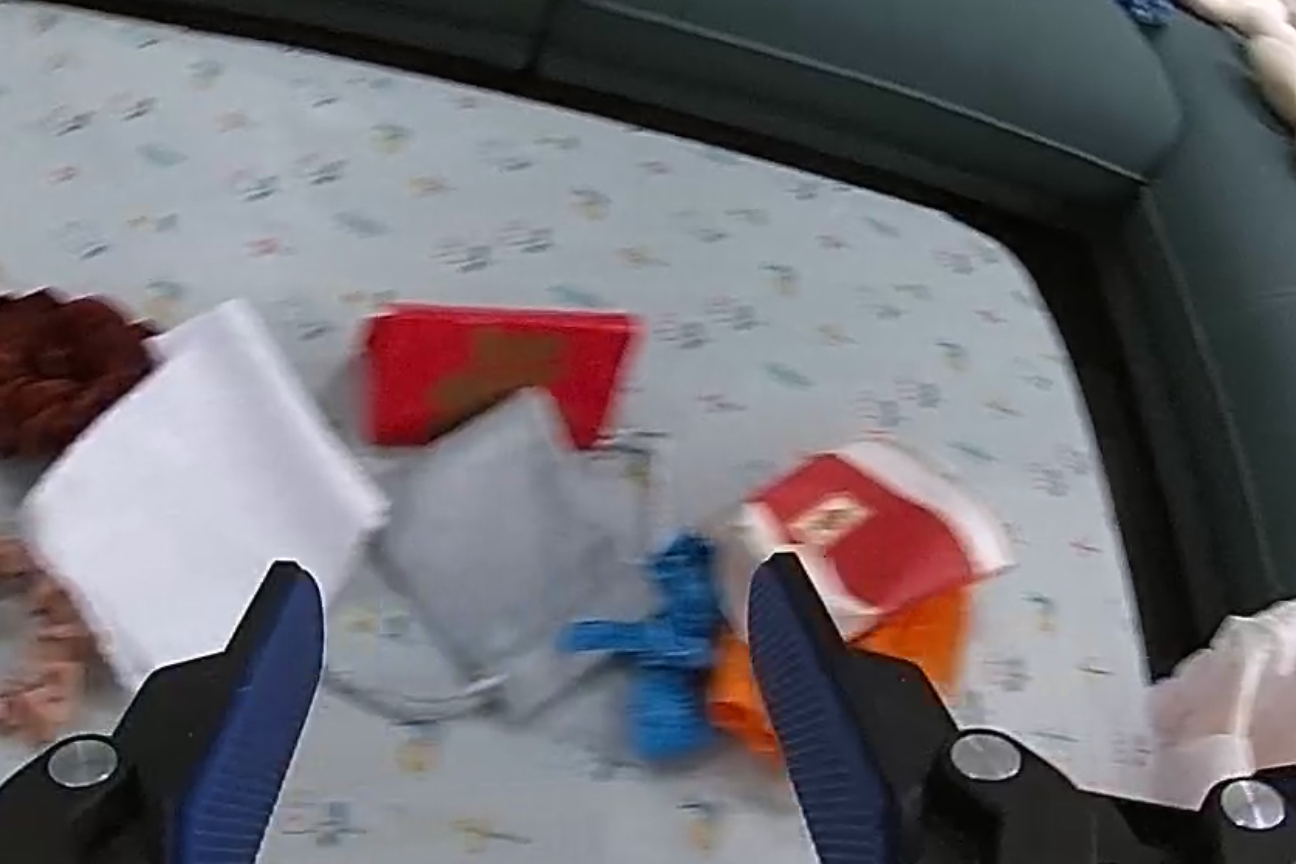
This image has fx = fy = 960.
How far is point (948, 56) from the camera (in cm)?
82.6
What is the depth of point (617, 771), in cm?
28.4
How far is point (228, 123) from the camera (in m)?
0.42
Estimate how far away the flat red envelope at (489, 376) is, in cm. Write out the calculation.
Physical size: about 9.5 cm
Edge pixels: (360, 376), (624, 376)
Size in pixels = 624 - 360 = 264 px
Depth = focal length * physical size / size in pixels = 960 * 9.5 / 264 = 34.5 cm
